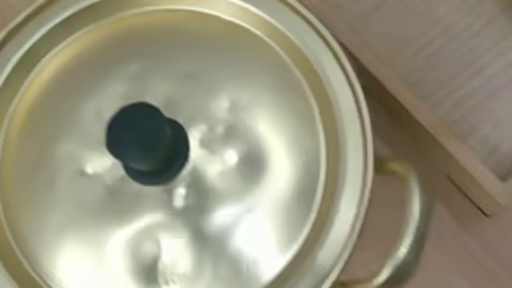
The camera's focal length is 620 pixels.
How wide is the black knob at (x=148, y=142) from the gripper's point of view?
About 3.4 cm
